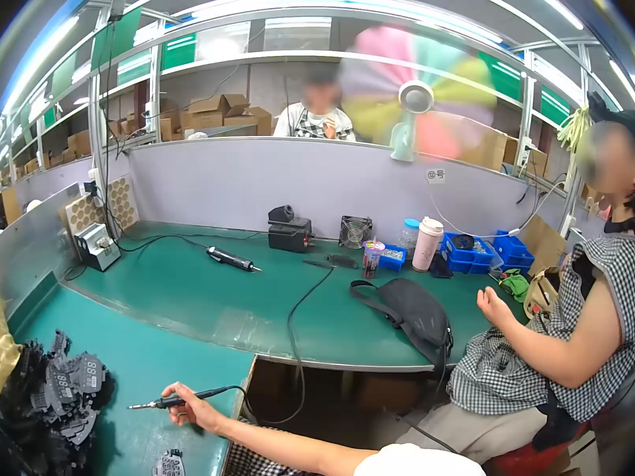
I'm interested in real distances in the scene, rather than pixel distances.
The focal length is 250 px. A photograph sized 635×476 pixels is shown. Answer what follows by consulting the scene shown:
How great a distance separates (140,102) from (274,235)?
3.776 m

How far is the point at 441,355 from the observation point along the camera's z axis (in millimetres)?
496

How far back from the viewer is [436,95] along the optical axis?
50.3 cm

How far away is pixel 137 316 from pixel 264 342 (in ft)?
1.309

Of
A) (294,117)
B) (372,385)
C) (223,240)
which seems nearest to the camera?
(372,385)

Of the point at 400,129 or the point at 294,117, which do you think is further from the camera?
the point at 294,117

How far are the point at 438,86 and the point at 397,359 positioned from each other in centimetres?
70.0

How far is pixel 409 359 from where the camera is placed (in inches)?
20.53

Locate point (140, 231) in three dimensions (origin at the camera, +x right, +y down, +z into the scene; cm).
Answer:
(-84.6, -3.8, 94.8)

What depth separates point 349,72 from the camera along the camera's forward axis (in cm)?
59.2

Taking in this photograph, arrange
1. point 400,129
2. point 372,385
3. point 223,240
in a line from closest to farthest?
point 400,129 → point 372,385 → point 223,240

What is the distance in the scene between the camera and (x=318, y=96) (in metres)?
1.127

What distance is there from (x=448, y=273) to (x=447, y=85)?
67.4 centimetres

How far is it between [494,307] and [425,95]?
21.87 inches

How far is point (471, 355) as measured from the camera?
0.470 metres

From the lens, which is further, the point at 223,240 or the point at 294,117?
the point at 294,117

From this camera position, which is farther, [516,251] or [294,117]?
[294,117]

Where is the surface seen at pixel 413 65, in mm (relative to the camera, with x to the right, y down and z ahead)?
(235, -429, 458)

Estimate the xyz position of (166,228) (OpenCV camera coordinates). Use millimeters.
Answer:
(-731, -54, 1016)

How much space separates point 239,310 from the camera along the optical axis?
2.089 ft

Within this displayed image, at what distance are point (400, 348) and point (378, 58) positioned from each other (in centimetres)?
74.1

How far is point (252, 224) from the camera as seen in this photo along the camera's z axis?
106.5cm

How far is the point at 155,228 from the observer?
99.6 centimetres
